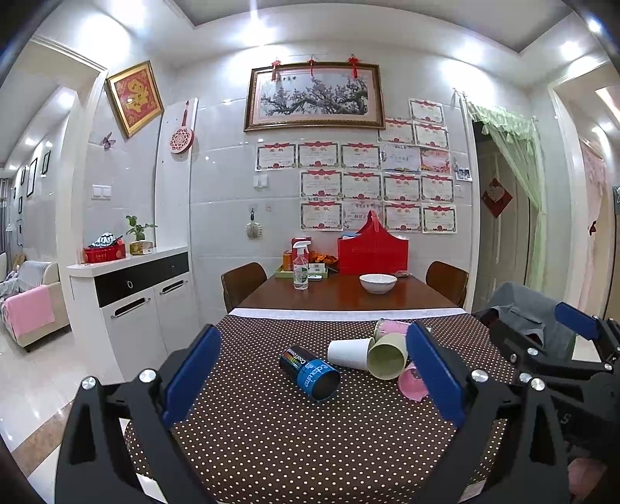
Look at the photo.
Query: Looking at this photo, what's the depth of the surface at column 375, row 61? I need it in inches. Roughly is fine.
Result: Around 51 in.
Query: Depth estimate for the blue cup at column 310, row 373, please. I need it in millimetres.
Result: The blue cup at column 310, row 373 sits about 366 mm away.
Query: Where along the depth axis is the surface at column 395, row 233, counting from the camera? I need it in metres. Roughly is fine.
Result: I'd estimate 1.51 m.
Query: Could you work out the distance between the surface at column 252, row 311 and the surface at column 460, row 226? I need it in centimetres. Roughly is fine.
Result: Straight line: 150 cm.
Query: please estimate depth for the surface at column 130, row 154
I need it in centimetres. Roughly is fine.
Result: Somewhere near 121 cm.
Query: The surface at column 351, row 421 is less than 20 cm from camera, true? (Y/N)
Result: N
